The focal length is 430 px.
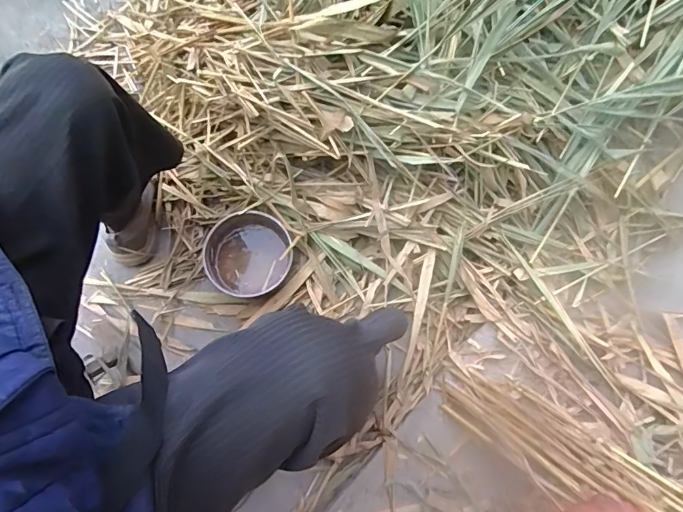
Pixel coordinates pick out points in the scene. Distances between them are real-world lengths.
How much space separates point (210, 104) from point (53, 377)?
61.3cm

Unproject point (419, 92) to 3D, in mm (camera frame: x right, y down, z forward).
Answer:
(125, -264, 699)

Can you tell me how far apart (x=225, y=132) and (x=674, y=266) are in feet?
2.877

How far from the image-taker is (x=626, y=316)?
0.778 meters

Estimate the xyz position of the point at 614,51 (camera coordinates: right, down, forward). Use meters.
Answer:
(0.414, -0.310, 0.657)

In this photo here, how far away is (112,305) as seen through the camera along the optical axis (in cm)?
83.8

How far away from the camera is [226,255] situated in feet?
2.742

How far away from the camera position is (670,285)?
802mm

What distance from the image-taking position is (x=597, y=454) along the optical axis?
0.604 metres

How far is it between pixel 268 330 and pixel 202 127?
58.6 cm

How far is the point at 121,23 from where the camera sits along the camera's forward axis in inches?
37.46

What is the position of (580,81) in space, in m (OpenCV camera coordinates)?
(0.428, -0.312, 0.778)

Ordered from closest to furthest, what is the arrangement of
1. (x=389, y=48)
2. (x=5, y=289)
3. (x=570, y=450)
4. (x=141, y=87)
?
(x=5, y=289) < (x=570, y=450) < (x=389, y=48) < (x=141, y=87)

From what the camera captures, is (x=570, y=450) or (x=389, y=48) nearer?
(x=570, y=450)

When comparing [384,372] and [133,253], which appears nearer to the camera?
[384,372]

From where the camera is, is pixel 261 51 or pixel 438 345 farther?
pixel 438 345

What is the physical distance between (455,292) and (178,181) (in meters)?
0.577

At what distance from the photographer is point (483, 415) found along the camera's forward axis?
2.300ft

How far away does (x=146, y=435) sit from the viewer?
34.4 centimetres

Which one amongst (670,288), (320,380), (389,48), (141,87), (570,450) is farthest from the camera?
(141,87)

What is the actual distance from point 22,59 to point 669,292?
1.023 meters

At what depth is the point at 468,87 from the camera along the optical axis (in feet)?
2.191

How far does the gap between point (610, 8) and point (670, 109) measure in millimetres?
213
